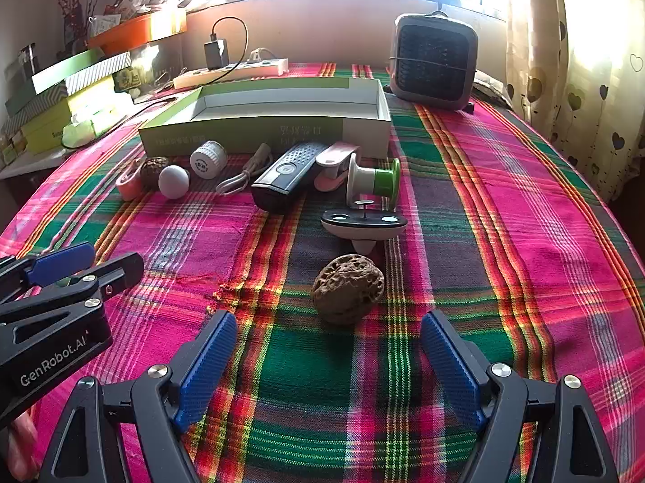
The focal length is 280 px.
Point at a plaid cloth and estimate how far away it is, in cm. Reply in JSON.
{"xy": [322, 426], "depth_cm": 8.9}
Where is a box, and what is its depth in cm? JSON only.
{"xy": [274, 118], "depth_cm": 20.2}
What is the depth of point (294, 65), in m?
0.546
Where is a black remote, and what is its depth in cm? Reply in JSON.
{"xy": [274, 189], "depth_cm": 15.7}
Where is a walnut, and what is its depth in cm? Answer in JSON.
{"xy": [349, 285], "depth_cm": 10.5}
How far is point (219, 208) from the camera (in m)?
0.179
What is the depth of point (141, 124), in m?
0.332
